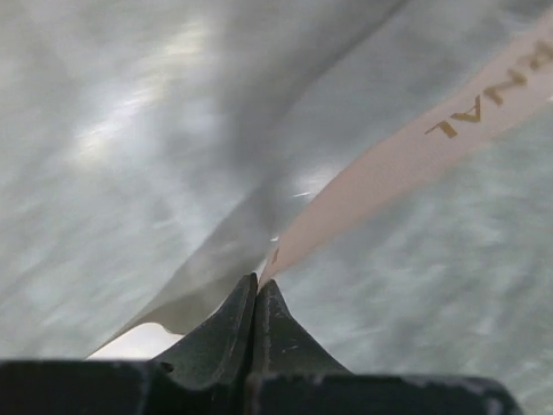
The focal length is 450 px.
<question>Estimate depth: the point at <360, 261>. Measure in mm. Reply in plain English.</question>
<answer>Measured from the camera, the point at <360, 261> is 205 mm away.</answer>
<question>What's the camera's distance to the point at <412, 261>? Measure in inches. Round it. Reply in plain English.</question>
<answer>Measured from the camera, the point at <412, 261> is 8 in away.</answer>
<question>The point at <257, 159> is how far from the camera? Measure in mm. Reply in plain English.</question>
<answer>The camera sees the point at <257, 159> at a depth of 186 mm.</answer>
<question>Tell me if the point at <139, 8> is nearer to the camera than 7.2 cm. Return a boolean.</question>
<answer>False</answer>
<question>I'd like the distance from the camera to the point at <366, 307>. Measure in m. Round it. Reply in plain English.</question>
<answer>From the lens, the point at <366, 307> is about 0.21 m away.</answer>
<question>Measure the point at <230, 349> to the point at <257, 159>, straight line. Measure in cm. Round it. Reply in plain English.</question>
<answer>The vector from the point at <230, 349> to the point at <257, 159> has a length of 11 cm.</answer>
